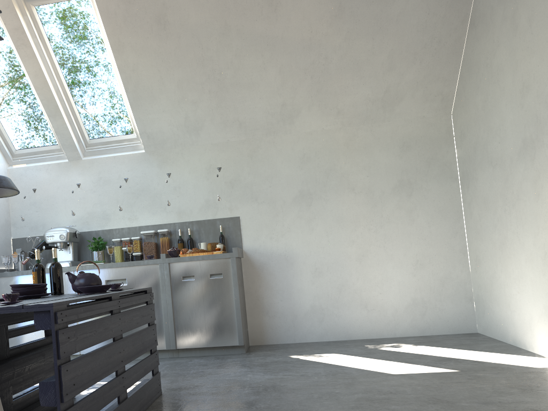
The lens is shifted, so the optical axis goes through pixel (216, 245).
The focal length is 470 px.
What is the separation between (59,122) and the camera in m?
5.37

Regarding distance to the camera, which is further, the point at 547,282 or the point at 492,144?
the point at 492,144

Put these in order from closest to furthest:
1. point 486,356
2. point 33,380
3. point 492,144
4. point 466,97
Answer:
point 33,380
point 486,356
point 492,144
point 466,97

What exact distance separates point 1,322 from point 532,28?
4.16 m

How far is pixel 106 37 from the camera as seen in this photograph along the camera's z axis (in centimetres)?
475

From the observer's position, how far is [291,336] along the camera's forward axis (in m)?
5.25

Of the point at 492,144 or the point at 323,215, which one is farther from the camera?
the point at 323,215

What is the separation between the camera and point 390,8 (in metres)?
4.37

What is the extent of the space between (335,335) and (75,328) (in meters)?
3.62

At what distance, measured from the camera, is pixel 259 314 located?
17.4 ft

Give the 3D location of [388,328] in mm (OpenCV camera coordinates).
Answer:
(1869, 902, 5094)

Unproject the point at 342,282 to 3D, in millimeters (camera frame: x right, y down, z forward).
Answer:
(1393, 414, 5187)

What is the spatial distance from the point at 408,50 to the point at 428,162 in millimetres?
1201

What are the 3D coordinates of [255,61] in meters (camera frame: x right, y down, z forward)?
(0.42, -1.87, 4.77)

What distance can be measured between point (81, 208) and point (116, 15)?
2237 millimetres

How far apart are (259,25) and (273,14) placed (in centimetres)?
16

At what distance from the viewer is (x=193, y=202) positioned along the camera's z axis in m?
5.48

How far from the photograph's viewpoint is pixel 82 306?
2.37 m

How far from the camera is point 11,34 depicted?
4.69m

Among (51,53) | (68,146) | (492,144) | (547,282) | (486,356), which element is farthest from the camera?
(68,146)

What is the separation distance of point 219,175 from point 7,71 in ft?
8.47

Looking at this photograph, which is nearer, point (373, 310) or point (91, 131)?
point (373, 310)

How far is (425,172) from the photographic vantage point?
5.10m
